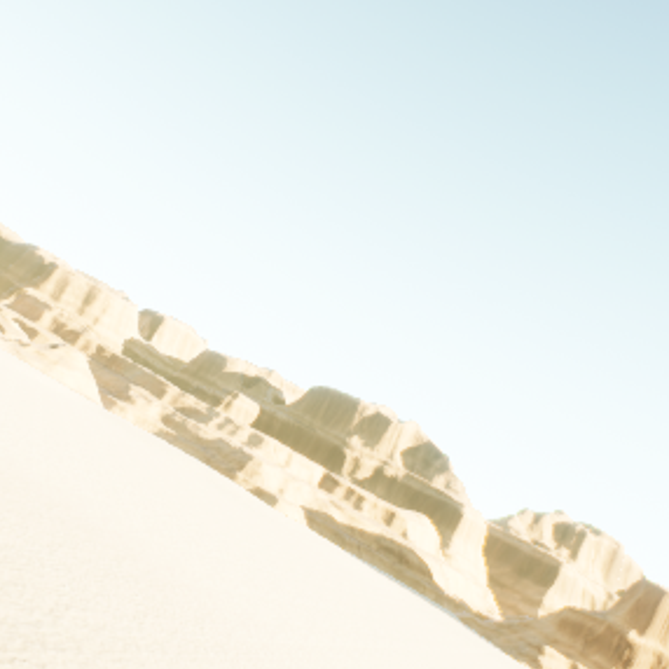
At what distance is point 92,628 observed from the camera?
16955 mm

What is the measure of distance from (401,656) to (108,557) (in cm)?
2277

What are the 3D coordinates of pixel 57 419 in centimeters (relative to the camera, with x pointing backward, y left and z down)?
(-5512, 2172, 675)

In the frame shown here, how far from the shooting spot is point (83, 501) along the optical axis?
3058 cm

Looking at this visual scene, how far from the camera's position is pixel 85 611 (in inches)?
698

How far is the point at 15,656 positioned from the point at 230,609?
1537 centimetres

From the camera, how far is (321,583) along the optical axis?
52.5 metres

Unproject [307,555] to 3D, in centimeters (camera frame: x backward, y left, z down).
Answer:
(-6665, 299, 1949)

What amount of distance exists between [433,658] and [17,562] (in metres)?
36.7

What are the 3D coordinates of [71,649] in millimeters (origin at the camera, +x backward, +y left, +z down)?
(-15015, 5586, 6636)

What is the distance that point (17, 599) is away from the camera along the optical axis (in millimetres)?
15707

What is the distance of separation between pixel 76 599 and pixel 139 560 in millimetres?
8512

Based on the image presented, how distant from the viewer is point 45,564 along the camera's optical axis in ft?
63.3

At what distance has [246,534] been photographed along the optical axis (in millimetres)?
54887

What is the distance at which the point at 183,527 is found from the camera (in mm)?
40232

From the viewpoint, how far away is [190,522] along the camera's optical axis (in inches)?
1716

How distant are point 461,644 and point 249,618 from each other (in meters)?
47.2
